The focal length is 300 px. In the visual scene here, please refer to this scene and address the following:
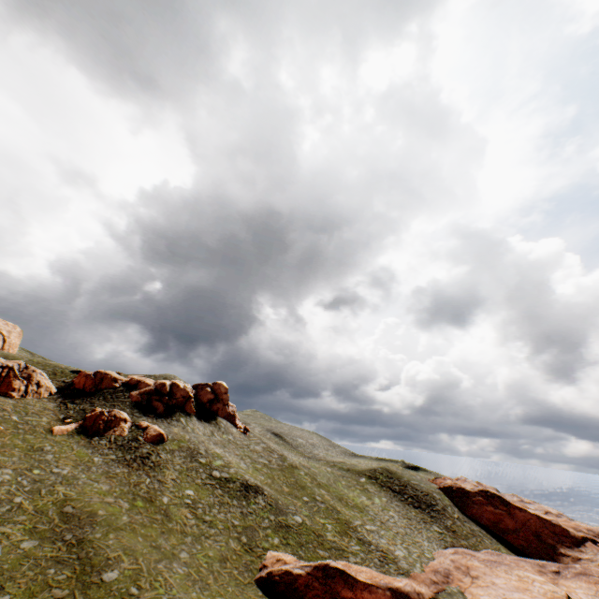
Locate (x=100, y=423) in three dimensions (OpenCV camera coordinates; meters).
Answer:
(-29.01, 18.09, 43.69)

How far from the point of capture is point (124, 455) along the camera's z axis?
3975 cm

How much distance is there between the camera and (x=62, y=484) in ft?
102

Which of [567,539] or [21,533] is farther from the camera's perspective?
[567,539]

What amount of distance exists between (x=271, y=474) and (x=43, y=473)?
3098 cm

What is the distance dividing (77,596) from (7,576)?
4.96 m

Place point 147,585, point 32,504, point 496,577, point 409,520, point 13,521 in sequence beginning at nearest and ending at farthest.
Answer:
point 147,585, point 13,521, point 32,504, point 496,577, point 409,520

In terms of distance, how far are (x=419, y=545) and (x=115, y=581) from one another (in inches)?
1605

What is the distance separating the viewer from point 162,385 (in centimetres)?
5519

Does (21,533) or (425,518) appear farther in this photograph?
(425,518)

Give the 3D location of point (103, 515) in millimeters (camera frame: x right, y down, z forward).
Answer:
(-18894, 20788, 28859)

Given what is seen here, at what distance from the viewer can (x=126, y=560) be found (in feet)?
80.8

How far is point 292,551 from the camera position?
33.8 meters

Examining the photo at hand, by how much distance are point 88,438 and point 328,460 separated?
51.6 meters

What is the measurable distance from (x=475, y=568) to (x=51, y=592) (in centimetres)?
4759

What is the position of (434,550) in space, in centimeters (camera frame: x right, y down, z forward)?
(1983, 3684, 4391)

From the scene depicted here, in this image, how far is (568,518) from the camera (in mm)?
71250

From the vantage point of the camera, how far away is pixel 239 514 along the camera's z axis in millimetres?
36875

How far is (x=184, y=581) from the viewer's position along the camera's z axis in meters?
25.0

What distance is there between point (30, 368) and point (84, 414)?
12031mm

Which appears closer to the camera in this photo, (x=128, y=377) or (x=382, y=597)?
(x=382, y=597)

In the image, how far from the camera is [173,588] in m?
23.9

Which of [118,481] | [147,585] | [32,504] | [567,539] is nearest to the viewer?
[147,585]
